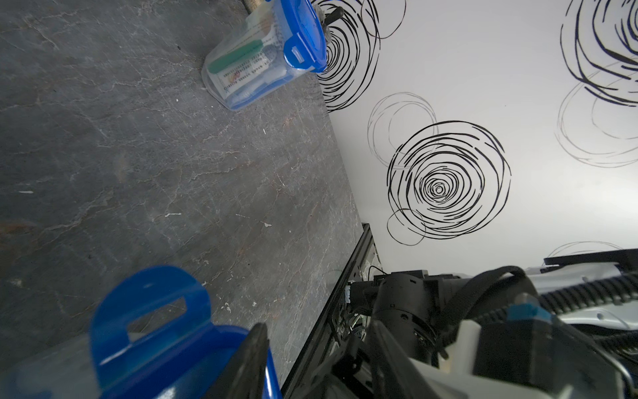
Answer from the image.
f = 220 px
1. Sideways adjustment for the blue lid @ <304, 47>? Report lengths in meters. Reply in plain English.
My estimate is 0.013 meters left.
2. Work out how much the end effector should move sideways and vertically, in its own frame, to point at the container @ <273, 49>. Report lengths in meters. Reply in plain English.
It's 0.047 meters left and 0.118 meters up in the gripper's frame.
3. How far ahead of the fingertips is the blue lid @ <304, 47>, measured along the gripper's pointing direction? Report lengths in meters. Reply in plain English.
Looks like 0.210 meters.
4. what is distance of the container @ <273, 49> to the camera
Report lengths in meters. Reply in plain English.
Maybe 0.242 meters.
